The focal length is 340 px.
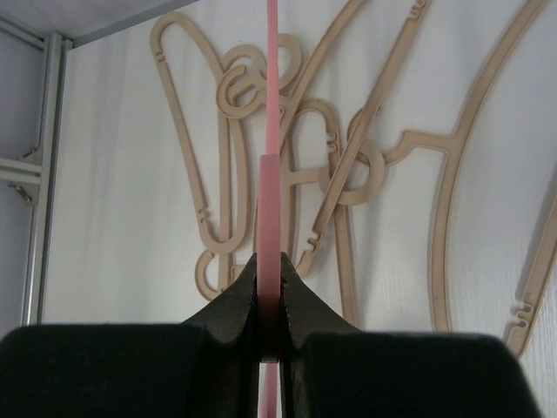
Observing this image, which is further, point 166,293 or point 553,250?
point 166,293

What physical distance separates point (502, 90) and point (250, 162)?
0.300 metres

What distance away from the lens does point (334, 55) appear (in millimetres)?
429

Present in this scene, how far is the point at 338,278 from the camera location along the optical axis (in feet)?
1.290

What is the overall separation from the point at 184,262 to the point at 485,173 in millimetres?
400

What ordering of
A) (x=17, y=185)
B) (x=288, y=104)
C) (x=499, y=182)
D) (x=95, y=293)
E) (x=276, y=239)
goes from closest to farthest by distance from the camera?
1. (x=276, y=239)
2. (x=499, y=182)
3. (x=288, y=104)
4. (x=95, y=293)
5. (x=17, y=185)

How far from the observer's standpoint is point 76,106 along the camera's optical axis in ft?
2.191

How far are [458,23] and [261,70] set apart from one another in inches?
9.54

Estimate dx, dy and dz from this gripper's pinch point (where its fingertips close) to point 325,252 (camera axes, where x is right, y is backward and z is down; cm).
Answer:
(5.9, -25.8, 2.9)

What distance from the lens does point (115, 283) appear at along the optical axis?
0.566m

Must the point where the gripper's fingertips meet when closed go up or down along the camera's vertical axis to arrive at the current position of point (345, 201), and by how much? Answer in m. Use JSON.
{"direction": "up", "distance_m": 0.032}

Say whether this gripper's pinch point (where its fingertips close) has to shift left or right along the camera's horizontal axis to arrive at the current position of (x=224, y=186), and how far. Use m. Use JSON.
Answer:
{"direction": "left", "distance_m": 0.072}

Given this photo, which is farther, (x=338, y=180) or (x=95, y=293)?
(x=95, y=293)

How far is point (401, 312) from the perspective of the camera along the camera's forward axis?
0.364 m

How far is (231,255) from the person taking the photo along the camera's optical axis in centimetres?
46.5

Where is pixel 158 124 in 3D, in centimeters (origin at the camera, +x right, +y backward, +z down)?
(-19.7, -55.8, -14.3)

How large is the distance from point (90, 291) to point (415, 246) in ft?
1.760

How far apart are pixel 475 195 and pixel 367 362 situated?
0.369m

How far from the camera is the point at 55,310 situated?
629 millimetres

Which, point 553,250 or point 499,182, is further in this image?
point 499,182

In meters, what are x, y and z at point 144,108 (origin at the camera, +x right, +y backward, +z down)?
(-0.229, -0.579, -0.177)

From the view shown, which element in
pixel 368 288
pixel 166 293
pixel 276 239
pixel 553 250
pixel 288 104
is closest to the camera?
pixel 276 239

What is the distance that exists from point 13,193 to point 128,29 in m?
0.385

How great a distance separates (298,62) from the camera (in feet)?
1.440

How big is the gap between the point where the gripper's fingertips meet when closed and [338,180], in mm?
261

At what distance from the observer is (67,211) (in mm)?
644

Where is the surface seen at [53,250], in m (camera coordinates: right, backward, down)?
(-0.434, -0.652, 0.074)
